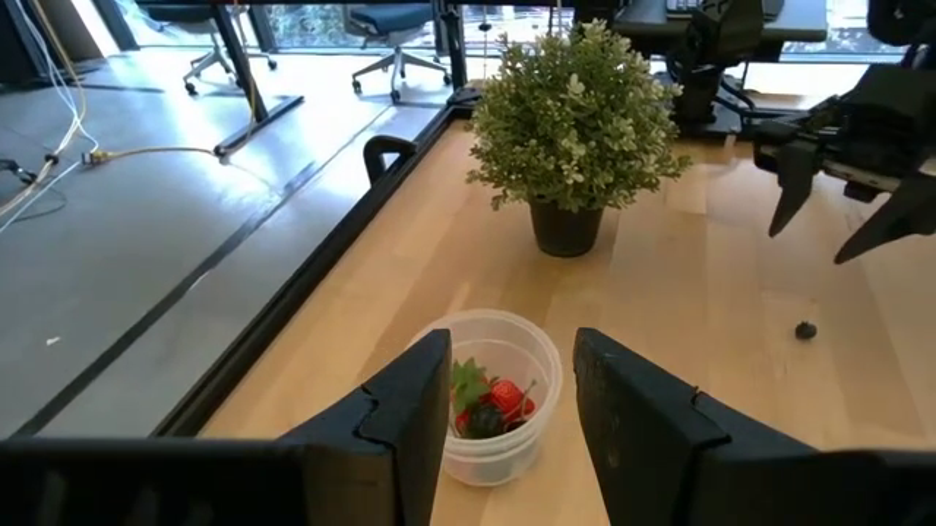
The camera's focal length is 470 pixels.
[request] To come at the bushy potted plant from its side facing the gripper, should you approach it from its right or left, in the camera's view?
[reply] left
[request] If the right side of the image is trimmed away right up to the gripper, is the bushy potted plant removed?
[reply] yes
